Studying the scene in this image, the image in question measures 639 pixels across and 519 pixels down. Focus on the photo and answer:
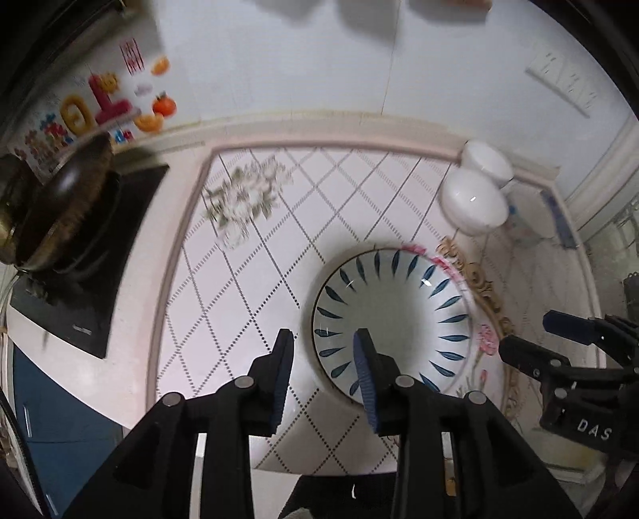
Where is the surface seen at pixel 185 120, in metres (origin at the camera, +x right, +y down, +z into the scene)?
(-0.286, -0.317, 0.381)

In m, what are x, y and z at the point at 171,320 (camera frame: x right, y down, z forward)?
(-0.206, 0.067, 0.286)

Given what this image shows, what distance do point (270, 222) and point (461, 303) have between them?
281 mm

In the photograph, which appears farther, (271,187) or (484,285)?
(271,187)

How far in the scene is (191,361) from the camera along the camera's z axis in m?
0.265

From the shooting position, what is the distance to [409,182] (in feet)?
1.260

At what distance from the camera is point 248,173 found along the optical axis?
15.34 inches

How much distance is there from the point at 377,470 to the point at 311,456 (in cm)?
8.2

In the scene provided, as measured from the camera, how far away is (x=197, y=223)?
0.349m

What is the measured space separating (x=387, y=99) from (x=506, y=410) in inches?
21.72

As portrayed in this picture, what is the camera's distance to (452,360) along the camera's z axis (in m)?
0.237

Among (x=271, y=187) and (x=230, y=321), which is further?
(x=271, y=187)

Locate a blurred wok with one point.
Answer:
[60,208]

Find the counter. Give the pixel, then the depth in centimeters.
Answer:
[248, 280], 31.1 centimeters

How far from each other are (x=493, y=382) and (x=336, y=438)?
0.742 ft

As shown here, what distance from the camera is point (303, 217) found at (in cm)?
35.3

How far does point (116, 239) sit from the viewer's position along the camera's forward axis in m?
0.332

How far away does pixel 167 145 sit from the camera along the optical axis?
0.416 m

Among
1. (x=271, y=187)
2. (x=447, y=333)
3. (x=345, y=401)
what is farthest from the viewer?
(x=271, y=187)
